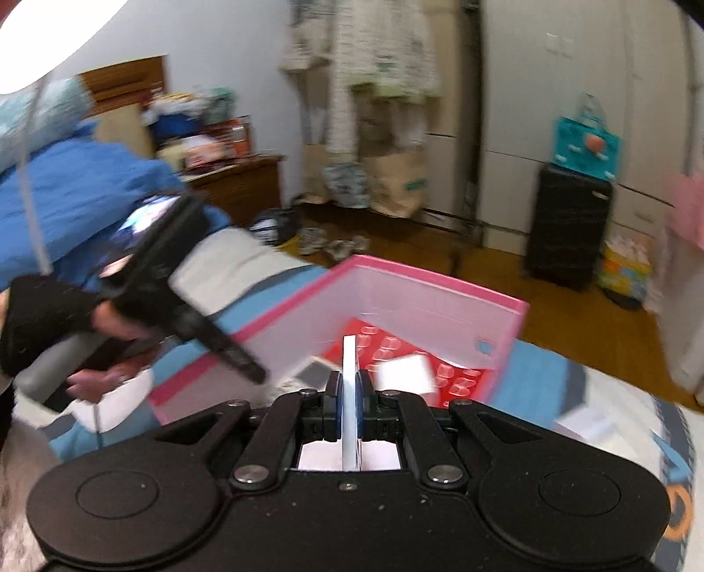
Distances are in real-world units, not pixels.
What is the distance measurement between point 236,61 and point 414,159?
1.00 metres

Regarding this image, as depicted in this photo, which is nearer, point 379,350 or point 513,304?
point 513,304

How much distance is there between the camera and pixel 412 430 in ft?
0.25

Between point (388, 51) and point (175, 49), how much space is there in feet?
2.95

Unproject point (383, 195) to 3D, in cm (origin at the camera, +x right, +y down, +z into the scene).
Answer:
(15.5, -50.6, 144.5)

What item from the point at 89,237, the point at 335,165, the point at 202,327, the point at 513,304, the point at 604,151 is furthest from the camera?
the point at 335,165

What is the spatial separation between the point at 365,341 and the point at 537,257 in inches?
47.80

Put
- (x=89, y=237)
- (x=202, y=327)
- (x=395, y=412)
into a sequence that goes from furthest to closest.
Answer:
(x=89, y=237), (x=202, y=327), (x=395, y=412)

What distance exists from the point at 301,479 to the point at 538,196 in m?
1.42

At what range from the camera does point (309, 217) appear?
6.095ft

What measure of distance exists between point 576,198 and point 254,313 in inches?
50.15

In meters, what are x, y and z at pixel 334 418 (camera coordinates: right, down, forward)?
(-0.004, 0.034, 0.094)

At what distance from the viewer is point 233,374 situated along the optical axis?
29.7 centimetres

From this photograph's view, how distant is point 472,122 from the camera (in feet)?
4.71

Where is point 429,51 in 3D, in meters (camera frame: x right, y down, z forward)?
(0.366, -1.161, 1.137)

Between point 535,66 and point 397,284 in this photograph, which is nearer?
point 397,284

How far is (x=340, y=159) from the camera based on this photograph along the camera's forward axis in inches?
49.37

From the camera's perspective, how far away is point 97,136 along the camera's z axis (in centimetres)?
77.8

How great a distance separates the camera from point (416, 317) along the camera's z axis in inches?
14.82

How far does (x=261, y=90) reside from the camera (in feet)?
4.43

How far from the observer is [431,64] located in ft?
3.86

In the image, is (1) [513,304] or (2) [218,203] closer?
(1) [513,304]

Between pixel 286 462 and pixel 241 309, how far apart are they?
45.7 centimetres
